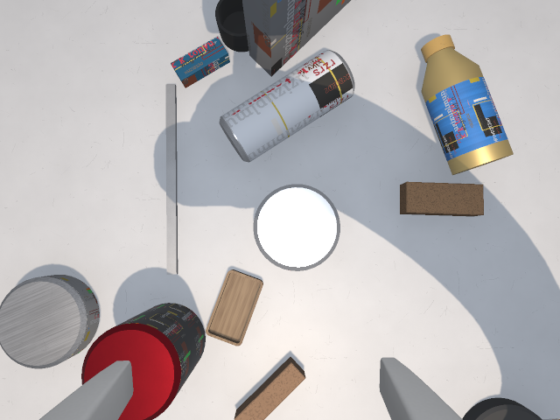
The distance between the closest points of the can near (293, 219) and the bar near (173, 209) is 3.2 inches.
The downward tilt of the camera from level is 85°.
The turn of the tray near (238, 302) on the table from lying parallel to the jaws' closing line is 69°.
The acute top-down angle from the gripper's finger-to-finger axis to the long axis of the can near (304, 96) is 33°.
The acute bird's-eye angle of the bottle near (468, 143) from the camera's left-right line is 72°.
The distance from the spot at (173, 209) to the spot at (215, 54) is 6.6 inches.
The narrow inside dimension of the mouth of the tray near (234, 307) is 1.3 inches.
